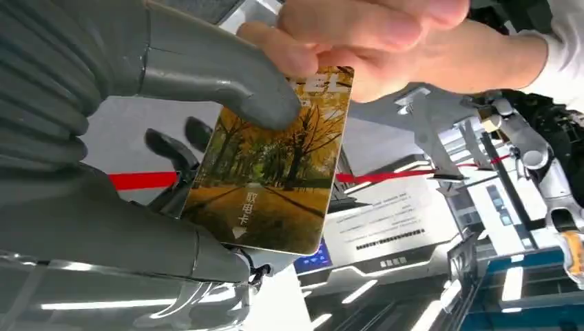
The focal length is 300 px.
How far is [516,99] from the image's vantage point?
57.05 inches

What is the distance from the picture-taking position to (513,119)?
4.496 ft

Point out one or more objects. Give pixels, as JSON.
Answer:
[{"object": "card", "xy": [272, 161]}]

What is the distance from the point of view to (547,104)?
1407mm

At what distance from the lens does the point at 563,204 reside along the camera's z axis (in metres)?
1.205

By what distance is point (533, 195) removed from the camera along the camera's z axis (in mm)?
5907
